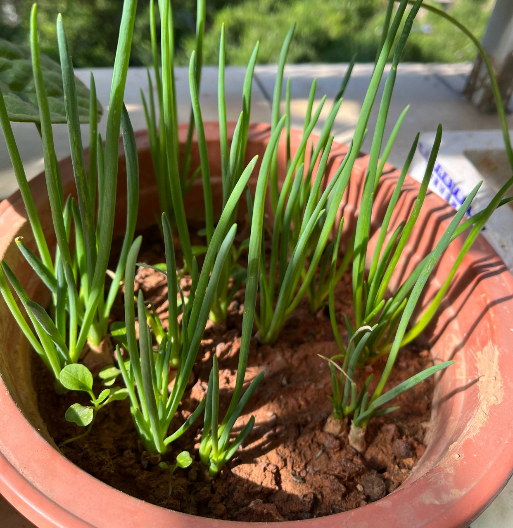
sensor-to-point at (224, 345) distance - 38.0 centimetres
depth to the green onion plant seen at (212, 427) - 30.2 centimetres
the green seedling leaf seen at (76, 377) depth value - 32.4 centimetres
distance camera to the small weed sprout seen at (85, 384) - 32.6 centimetres
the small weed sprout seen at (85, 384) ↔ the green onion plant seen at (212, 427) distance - 6.7 centimetres
